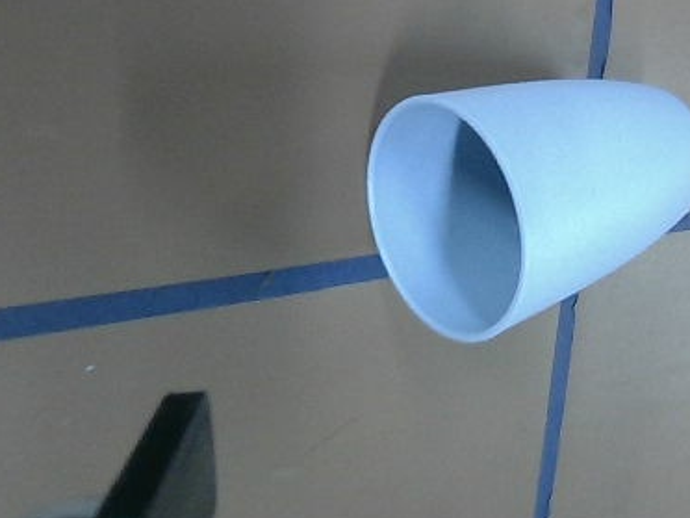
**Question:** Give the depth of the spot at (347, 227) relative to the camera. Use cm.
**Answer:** 30.1cm

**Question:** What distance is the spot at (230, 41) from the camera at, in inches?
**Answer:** 10.3in

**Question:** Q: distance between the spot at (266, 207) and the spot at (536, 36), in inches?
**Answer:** 4.8in

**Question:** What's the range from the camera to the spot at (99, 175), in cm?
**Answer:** 25.5cm

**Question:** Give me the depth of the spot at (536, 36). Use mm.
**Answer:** 315mm

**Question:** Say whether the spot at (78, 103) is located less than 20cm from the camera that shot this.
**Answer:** Nope

